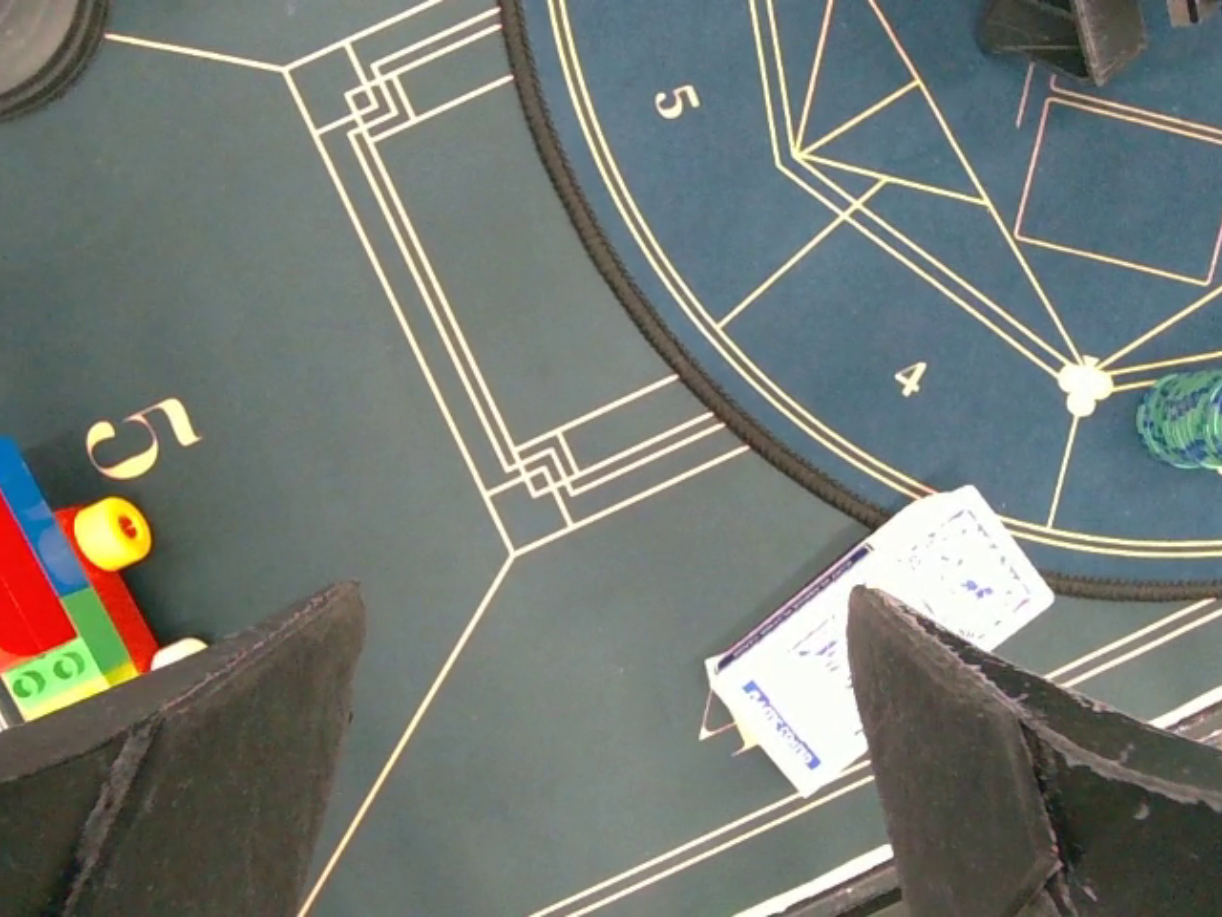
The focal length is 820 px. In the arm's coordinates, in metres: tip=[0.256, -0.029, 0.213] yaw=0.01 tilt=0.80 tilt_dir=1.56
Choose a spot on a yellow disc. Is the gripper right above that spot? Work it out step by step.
Yellow disc: pixel (109, 524)
Going straight down, the gripper lands at: (614, 505)
Offset right in the picture ≈ -0.197 m
Offset up in the picture ≈ -0.007 m
Picture right, in the arm's axes = (cos(yaw), sin(yaw)) = (cos(0.01), sin(0.01)) = (1.000, 0.010)
Picture up, in the arm's axes = (-sin(yaw), cos(yaw)) = (-0.010, 1.000)
Move = offset right × picture right + offset up × picture up = -0.197 × (1.000, 0.010) + (-0.007) × (-0.010, 1.000) = (-0.197, -0.009) m
New position = tip + move = (0.256, -0.029) + (-0.197, -0.009) = (0.059, -0.038) m
Length of the move = √((-0.197)² + (-0.009)²) = 0.197 m
Lined up (within 0.02 m)? 0.197 ≥ 0.02, so no
